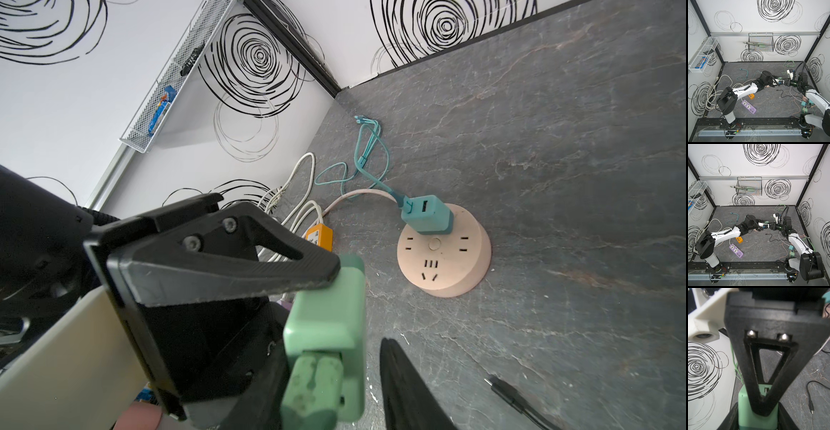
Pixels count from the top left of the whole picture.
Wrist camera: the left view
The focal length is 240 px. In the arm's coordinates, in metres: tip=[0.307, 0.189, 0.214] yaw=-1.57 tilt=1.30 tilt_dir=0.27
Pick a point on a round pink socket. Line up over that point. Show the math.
Round pink socket: at (442, 268)
Where the gripper would land: (496, 397)
Error right in the picture ≈ -0.003 m
Error up in the picture ≈ 0.106 m
Picture right, in the arm's axes = (cos(yaw), sin(yaw)) = (cos(-1.57), sin(-1.57)) = (0.001, -1.000)
Picture up, in the arm's axes = (-sin(yaw), cos(yaw)) = (1.000, 0.001)
Move = error right · picture right + error up · picture up = -0.003 · (0.001, -1.000) + 0.106 · (1.000, 0.001) = (0.106, 0.003) m
New position = tip + move = (0.307, 0.189) + (0.106, 0.003) = (0.413, 0.192) m
Distance to move = √(0.106² + 0.003²) = 0.106 m
Lined up before the move (within 0.02 m)? 0.106 ≥ 0.02, so no
